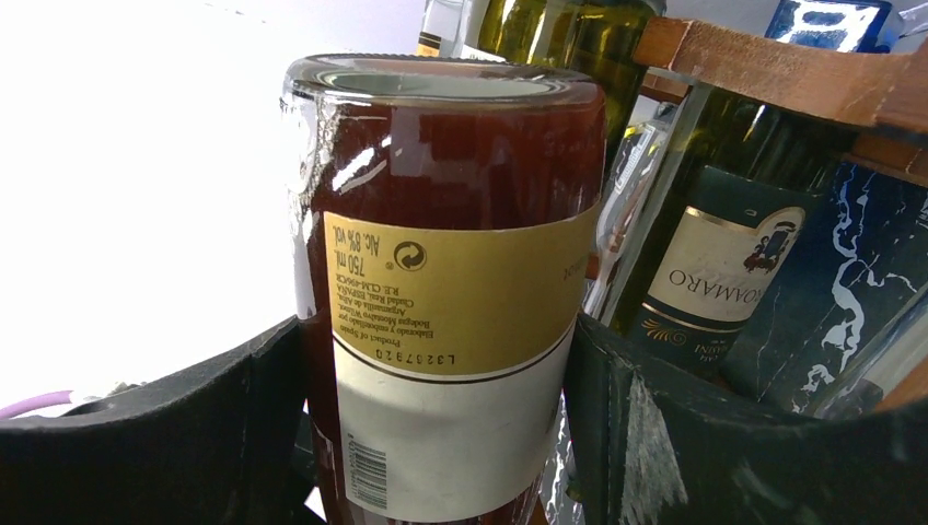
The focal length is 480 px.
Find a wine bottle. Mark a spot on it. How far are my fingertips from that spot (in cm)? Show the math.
Where the fingertips would meet: at (439, 323), depth ≈ 14.9 cm
Wine bottle: at (445, 212), depth ≈ 8.1 cm
Forward = object depth − fingertip depth = 8.1 − 14.9 = -6.8 cm
Right of the fingertips ≈ 0.5 cm
Down from the fingertips ≈ -2.7 cm
Total distance = √(forward² + right² + down²) = √((-6.8)² + 0.5² + (-2.7)²) = 7.3 cm
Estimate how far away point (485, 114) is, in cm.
7.7
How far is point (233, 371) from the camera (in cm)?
9.3
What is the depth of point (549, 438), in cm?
12.9
